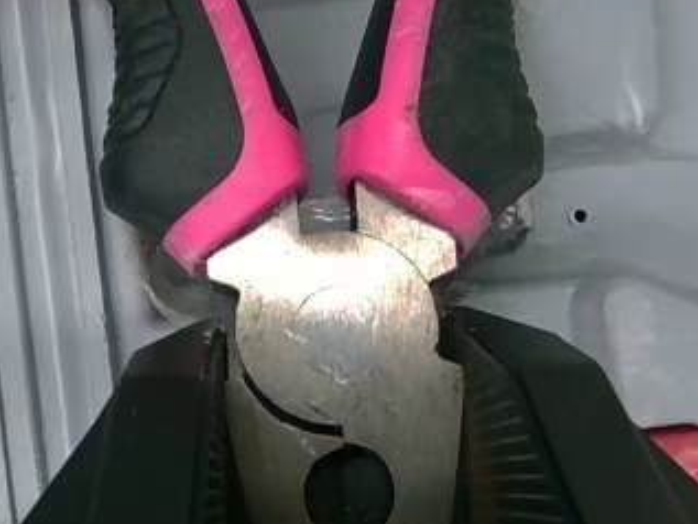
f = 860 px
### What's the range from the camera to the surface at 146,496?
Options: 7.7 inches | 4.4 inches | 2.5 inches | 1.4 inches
2.5 inches

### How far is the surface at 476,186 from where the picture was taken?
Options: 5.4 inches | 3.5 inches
3.5 inches

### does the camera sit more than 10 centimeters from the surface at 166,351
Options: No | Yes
No

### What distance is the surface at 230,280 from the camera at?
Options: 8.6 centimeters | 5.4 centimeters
8.6 centimeters

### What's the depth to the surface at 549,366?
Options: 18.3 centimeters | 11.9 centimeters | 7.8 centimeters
7.8 centimeters

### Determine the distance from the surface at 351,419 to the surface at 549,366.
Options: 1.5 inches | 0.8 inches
0.8 inches

